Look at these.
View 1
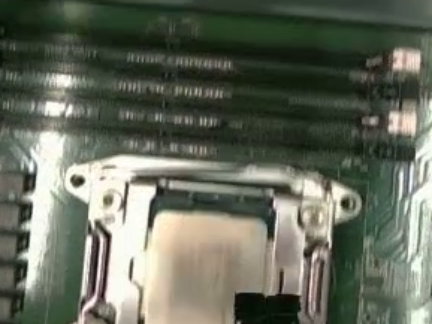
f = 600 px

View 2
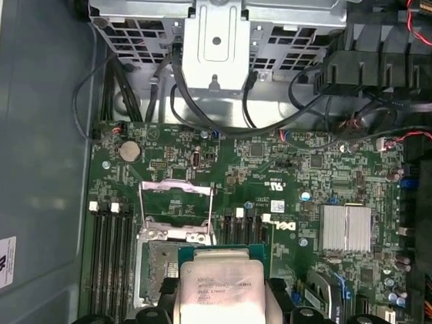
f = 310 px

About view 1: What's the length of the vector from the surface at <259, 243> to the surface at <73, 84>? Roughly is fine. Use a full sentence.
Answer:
The surface at <259, 243> and the surface at <73, 84> sit about 8 centimeters from each other.
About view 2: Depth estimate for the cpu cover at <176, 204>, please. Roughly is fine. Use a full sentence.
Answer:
The cpu cover at <176, 204> appears at a camera distance of 29 centimeters.
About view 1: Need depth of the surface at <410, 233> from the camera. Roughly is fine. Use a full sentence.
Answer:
The camera sees the surface at <410, 233> at a depth of 21 centimeters.
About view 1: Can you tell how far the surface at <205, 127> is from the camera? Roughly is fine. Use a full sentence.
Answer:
The camera is separated from the surface at <205, 127> by 21 centimeters.
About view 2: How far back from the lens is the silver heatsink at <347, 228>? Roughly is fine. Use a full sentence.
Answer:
The camera sees the silver heatsink at <347, 228> at a depth of 29 centimeters.
